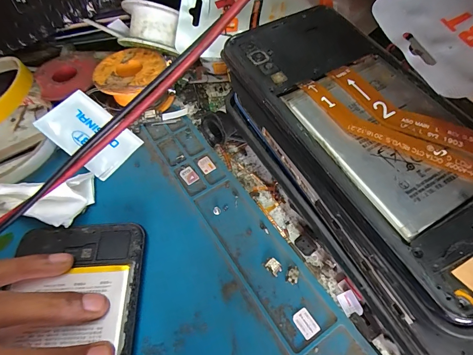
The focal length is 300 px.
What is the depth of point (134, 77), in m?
0.218
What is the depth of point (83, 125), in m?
0.206
